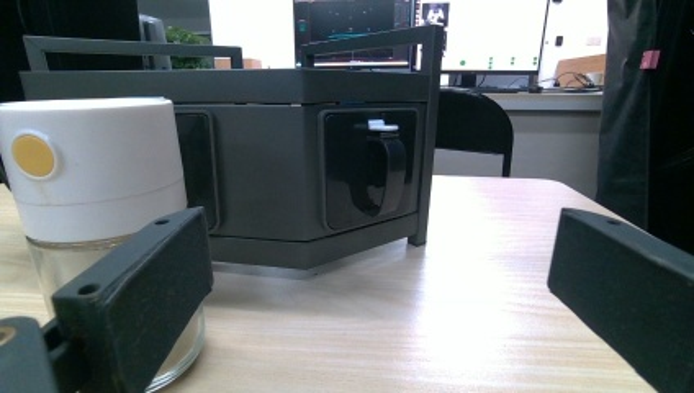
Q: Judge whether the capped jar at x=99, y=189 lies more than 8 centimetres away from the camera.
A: yes
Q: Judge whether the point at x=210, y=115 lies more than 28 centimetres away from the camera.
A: no
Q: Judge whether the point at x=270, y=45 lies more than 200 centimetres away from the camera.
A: yes
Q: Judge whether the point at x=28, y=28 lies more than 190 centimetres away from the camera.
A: no
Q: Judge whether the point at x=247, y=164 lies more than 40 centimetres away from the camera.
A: no
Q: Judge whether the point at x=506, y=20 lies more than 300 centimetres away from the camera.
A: no
